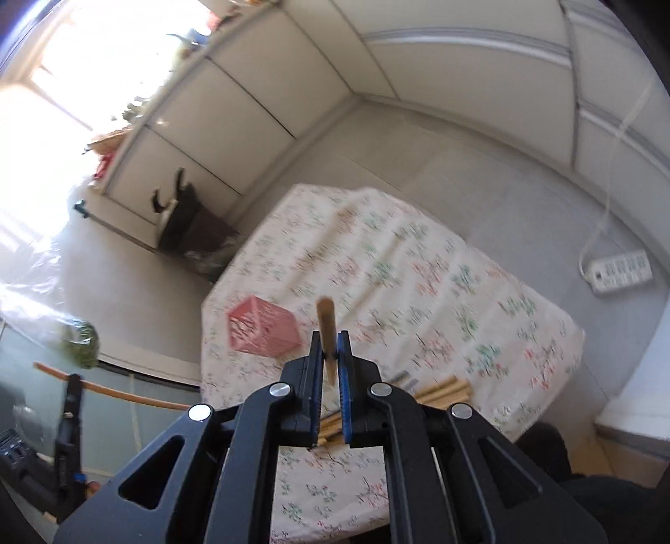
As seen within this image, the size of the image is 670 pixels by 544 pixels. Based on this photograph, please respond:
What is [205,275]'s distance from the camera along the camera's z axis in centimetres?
98.2

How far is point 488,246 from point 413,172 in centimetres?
36.7

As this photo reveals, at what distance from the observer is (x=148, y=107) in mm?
711

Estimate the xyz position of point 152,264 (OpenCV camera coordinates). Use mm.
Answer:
(-751, -51, 898)

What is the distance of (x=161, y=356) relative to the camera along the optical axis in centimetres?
54.4

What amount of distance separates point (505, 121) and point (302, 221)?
61.6 centimetres

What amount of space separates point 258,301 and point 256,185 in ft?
3.368

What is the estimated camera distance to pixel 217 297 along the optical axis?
0.620 metres

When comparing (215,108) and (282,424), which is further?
(215,108)

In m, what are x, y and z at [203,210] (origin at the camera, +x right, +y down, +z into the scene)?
(-0.555, -0.290, 1.002)

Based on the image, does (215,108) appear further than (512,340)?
Yes

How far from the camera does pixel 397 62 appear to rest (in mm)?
619

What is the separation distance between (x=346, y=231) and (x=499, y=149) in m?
0.608

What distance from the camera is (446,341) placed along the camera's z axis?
0.294 metres

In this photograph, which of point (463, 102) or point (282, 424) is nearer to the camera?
point (282, 424)

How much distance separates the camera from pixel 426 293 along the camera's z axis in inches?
13.11

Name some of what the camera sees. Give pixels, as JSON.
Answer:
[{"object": "chopstick", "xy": [327, 322]}]

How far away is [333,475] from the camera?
0.292m
